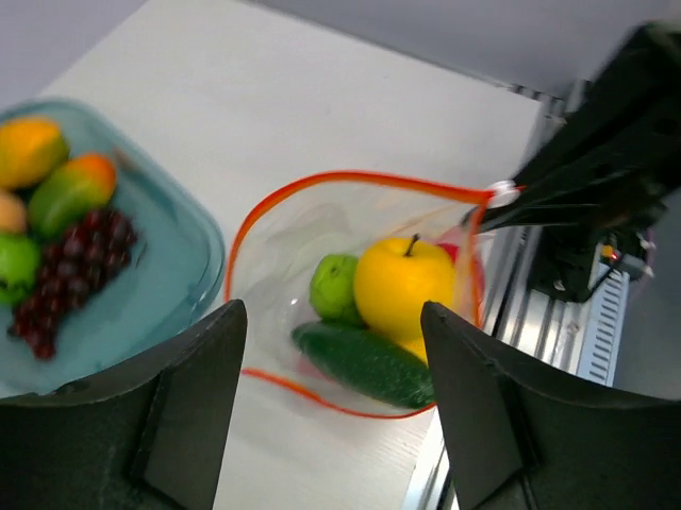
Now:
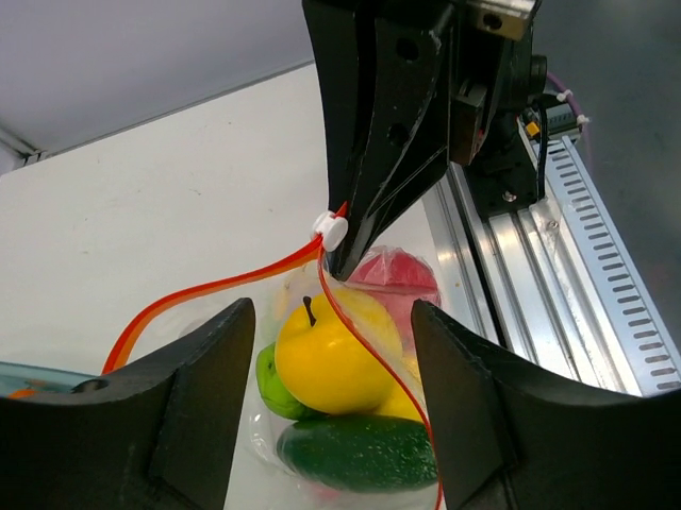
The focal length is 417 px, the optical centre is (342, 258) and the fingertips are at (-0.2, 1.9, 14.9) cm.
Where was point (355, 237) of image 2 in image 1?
[502, 214]
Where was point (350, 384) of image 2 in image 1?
[401, 314]
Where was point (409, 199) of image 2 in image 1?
[542, 219]
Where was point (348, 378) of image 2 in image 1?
[403, 309]
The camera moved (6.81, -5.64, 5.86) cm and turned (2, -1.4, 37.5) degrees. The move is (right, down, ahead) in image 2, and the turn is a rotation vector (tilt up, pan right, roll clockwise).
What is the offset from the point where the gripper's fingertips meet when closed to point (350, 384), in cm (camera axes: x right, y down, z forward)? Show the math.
Same point in image 1: (401, 314)
Lens distortion: small
With the camera's turn undone = (401, 314) rotated by (-2, 1.4, -37.5) degrees = (438, 277)
Shift in y = 277 - 384 = -107 px
Pixels from centre = 277 - 258 = 19 px
Depth = (focal length * move down - pixels from centre * move ahead) / shift = (417 * (-5.64) - 19 * 5.86) / (-107) = (-2351.88 - 111.34) / (-107) = -2463.22 / (-107) = 23.0 cm
Right of the camera = (x - centre x) * depth / focal length = (350 - 342) * 23.0 / 417 = 0.4 cm
Down from the camera = (y - centre y) * depth / focal length = (384 - 258) * 23.0 / 417 = 6.9 cm
From the fingertips = (right, down, depth) - fingertips = (0.4, 6.9, 23.0) - (-0.2, 1.9, 14.9) = (0.6, 5.0, 8.1) cm
Would closing now pinch that exact spot? no
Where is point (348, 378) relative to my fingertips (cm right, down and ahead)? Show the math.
Same point in image 1: (403, 309)
Lens distortion: small
With the camera's turn undone = (403, 309) rotated by (-2, 1.4, -37.5) degrees = (436, 272)
Shift in y = 272 - 378 = -106 px
Pixels from centre = 272 - 258 = 14 px
Depth = (focal length * move down - pixels from centre * move ahead) / shift = (417 * (-5.64) - 14 * 5.86) / (-106) = (-2351.88 - 82.04) / (-106) = -2433.92 / (-106) = 23.0 cm
Right of the camera = (x - centre x) * depth / focal length = (348 - 342) * 23.0 / 417 = 0.3 cm
Down from the camera = (y - centre y) * depth / focal length = (378 - 258) * 23.0 / 417 = 6.6 cm
From the fingertips = (right, down, depth) - fingertips = (0.3, 6.6, 23.0) - (-0.2, 1.9, 14.9) = (0.5, 4.7, 8.1) cm
Would closing now pinch that exact spot? no
